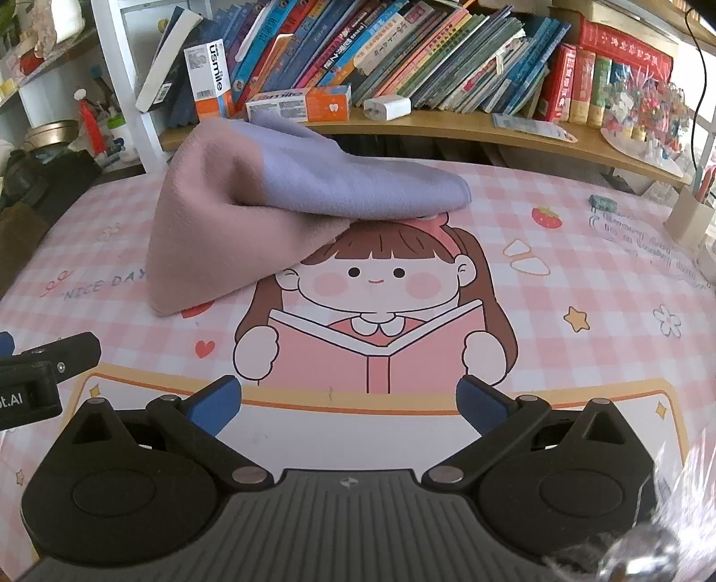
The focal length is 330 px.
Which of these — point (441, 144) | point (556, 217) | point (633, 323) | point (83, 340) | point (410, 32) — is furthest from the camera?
point (441, 144)

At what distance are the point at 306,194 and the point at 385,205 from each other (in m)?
0.073

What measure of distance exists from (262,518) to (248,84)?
0.551 m

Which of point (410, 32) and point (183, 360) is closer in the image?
point (183, 360)

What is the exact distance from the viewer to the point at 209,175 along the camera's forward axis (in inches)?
8.87

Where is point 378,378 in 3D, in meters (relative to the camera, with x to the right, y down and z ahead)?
(0.020, 0.052, 0.216)

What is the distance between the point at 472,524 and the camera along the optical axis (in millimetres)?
42

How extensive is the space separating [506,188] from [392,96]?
0.203 metres

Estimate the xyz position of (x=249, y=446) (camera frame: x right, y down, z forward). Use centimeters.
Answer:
(-6.1, 9.1, 18.8)

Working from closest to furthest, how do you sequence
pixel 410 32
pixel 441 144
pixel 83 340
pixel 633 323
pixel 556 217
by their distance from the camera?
pixel 83 340, pixel 633 323, pixel 556 217, pixel 410 32, pixel 441 144

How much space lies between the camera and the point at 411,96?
1.377 ft

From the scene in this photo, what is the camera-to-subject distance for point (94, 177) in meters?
0.509

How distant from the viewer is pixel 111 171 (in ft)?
1.756

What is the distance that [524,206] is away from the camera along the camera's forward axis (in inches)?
13.01

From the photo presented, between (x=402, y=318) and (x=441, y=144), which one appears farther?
(x=441, y=144)

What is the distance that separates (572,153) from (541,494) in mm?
490

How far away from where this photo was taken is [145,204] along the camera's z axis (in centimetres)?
39.8

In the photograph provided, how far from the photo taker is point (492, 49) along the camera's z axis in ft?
1.109

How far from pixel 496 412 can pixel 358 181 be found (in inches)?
8.88

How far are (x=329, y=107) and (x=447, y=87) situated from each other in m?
0.175

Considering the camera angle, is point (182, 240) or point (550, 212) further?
point (550, 212)

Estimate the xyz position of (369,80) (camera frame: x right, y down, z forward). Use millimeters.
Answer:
(33, -325, 422)

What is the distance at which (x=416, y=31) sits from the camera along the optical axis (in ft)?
1.154
